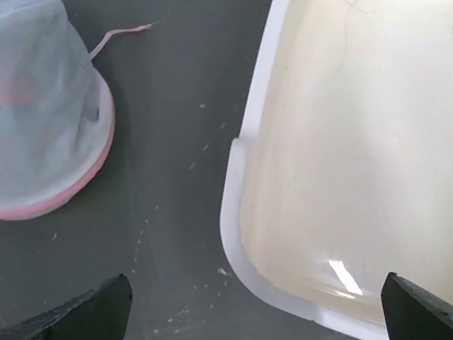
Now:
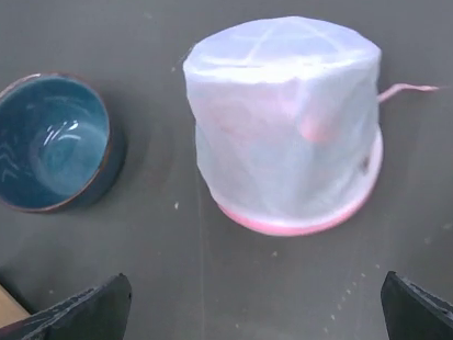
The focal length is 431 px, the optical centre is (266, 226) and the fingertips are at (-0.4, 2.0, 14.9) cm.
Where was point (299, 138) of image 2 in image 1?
out of view
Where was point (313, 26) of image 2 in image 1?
out of view
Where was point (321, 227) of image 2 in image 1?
[75, 189]
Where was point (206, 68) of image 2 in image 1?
out of view
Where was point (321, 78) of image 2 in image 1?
out of view
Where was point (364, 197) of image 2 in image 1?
[107, 145]
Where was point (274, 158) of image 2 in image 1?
out of view
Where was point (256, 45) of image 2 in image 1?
out of view
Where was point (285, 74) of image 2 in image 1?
out of view
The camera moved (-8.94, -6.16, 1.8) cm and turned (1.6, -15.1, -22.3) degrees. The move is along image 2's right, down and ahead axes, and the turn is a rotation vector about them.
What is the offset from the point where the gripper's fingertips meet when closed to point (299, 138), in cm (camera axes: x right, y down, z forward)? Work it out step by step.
Match in image 1: out of view, so can't triangulate
Estimated depth ≈ 31.6 cm
Right of the camera = (x − centre x) × depth ÷ focal length = (299 − 266) × 31.6 ÷ 431 = 2.4 cm
Down from the camera = (y − centre y) × depth ÷ focal length = (138 − 226) × 31.6 ÷ 431 = -6.5 cm
Offset = (right, down, depth) − fingertips = (2.4, -6.5, 31.6) − (-0.4, 2.0, 14.9) = (2.8, -8.5, 16.7) cm
Between the fingers? no
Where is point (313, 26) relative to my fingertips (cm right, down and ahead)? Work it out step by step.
Match in image 1: out of view, so can't triangulate
Estimated depth ≈ 33.6 cm
Right of the camera = (x − centre x) × depth ÷ focal length = (313 − 266) × 33.6 ÷ 431 = 3.7 cm
Down from the camera = (y − centre y) × depth ÷ focal length = (26 − 226) × 33.6 ÷ 431 = -15.6 cm
Offset = (right, down, depth) − fingertips = (3.7, -15.6, 33.6) − (-0.4, 2.0, 14.9) = (4.1, -17.6, 18.7) cm
Between the fingers? no
